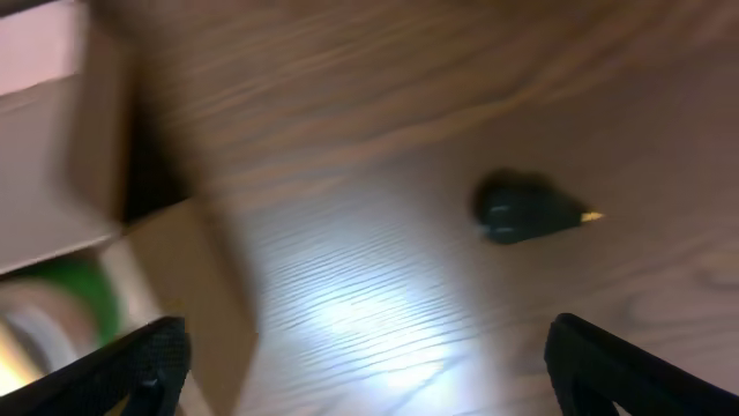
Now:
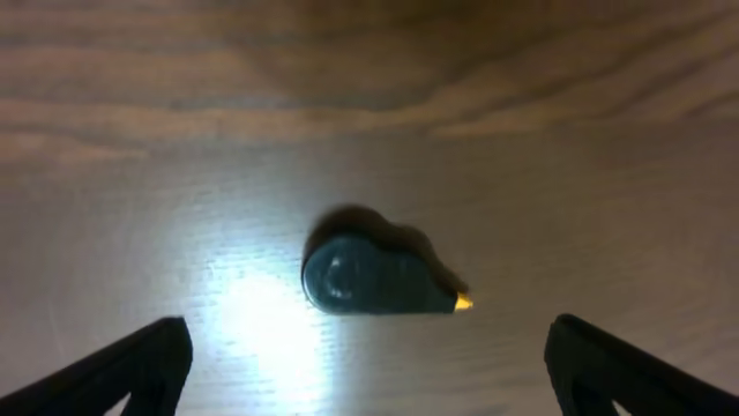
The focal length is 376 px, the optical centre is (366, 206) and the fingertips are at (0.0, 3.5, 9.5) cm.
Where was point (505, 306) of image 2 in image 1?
[621, 212]
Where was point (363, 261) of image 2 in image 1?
[513, 205]
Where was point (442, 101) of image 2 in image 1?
[541, 78]
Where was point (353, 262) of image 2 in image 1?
[507, 207]
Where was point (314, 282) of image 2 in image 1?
[486, 226]
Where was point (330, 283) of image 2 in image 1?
[496, 225]
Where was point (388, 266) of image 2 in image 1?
[532, 203]
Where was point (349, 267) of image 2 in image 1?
[505, 211]
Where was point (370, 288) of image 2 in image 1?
[524, 221]
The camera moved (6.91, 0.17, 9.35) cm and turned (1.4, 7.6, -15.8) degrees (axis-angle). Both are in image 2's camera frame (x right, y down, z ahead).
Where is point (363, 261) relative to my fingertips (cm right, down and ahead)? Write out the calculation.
Same point in image 1: (513, 205)
Lens distortion: small
Without the rotation = (513, 205) rotated by (-1.4, -7.6, 15.8) degrees = (453, 246)
Shift in x = 453 - 363 = 90 px
Pixels from centre = 453 - 366 = 87 px
Depth = (focal length * move right - pixels from centre * move ahead) / shift = (376 * 6.91 - 87 * 9.35) / 90 = (2598.16 - 813.45) / 90 = 1784.71 / 90 = 19.8 cm
Right of the camera = (x - centre x) * depth / focal length = (363 - 366) * 19.8 / 376 = -0.2 cm
Down from the camera = (y - centre y) * depth / focal length = (261 - 206) * 19.8 / 376 = 2.9 cm
Offset = (right, down, depth) - fingertips = (-0.2, 2.9, 19.8) - (0.0, 3.5, 9.5) = (-0.2, -0.6, 10.3) cm
Would the fingertips close on that exact spot? no
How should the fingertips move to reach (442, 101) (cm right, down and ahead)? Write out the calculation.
Same point in image 1: (541, 78)
Lens distortion: small
Without the rotation = (541, 78) rotated by (-1.4, -7.6, 15.8) degrees = (508, 137)
Shift in x = 508 - 442 = 66 px
Pixels from centre = 508 - 366 = 142 px
Depth = (focal length * move right - pixels from centre * move ahead) / shift = (376 * 6.91 - 142 * 9.35) / 66 = (2598.16 - 1327.7) / 66 = 1270.46 / 66 = 19.2 cm
Right of the camera = (x - centre x) * depth / focal length = (442 - 366) * 19.2 / 376 = 3.9 cm
Down from the camera = (y - centre y) * depth / focal length = (101 - 206) * 19.2 / 376 = -5.4 cm
Offset = (right, down, depth) - fingertips = (3.9, -5.4, 19.2) - (0.0, 3.5, 9.5) = (3.9, -8.9, 9.7) cm
Would the fingertips close on that exact spot? no
